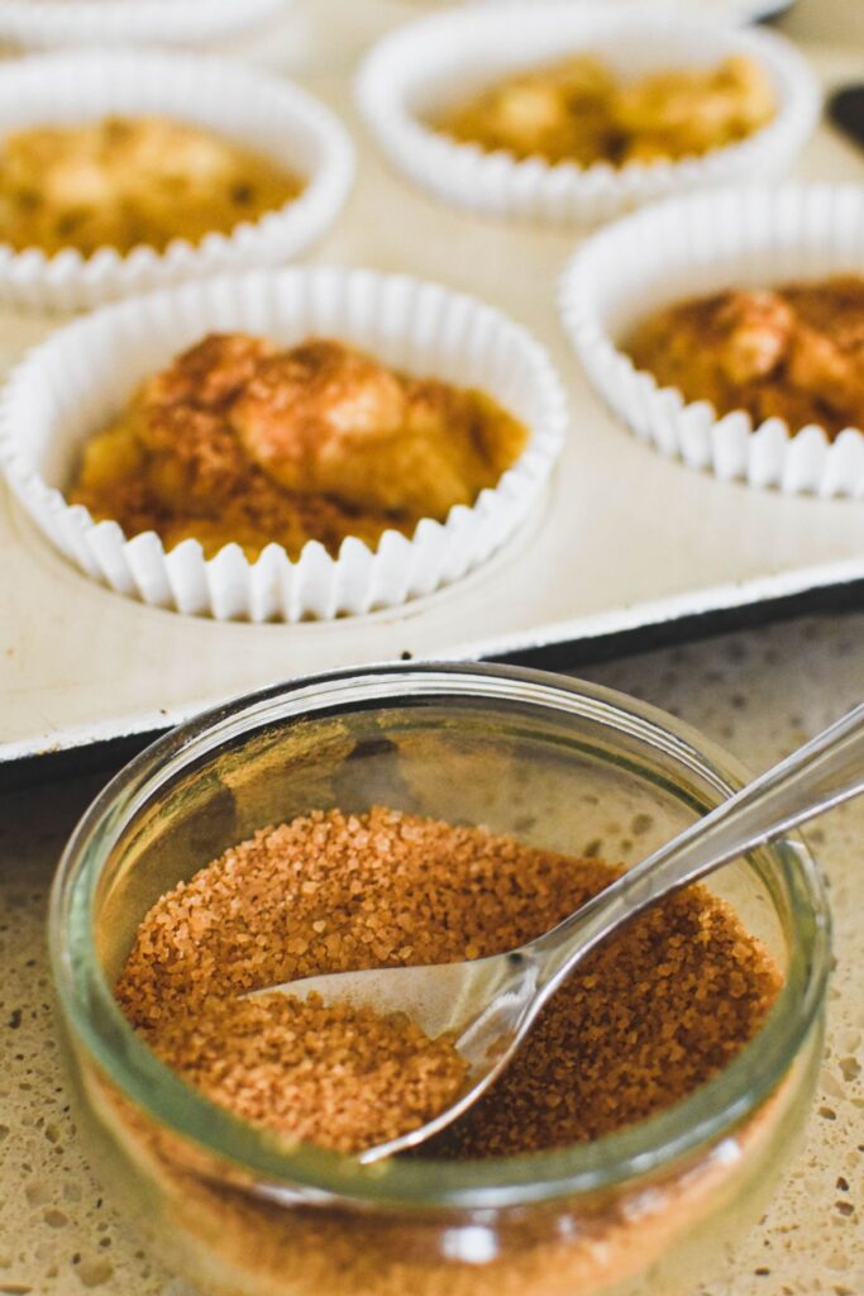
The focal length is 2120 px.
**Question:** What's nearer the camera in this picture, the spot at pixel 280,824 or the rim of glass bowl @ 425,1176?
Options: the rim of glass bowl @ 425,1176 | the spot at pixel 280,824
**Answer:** the rim of glass bowl @ 425,1176

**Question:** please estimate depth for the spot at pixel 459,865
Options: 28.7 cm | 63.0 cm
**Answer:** 28.7 cm

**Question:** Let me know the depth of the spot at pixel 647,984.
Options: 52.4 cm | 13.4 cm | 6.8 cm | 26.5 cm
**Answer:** 26.5 cm

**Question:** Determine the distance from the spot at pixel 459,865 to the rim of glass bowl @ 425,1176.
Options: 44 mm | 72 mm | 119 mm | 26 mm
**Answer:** 72 mm

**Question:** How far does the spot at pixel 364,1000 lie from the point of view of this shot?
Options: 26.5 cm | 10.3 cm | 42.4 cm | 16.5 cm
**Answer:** 26.5 cm

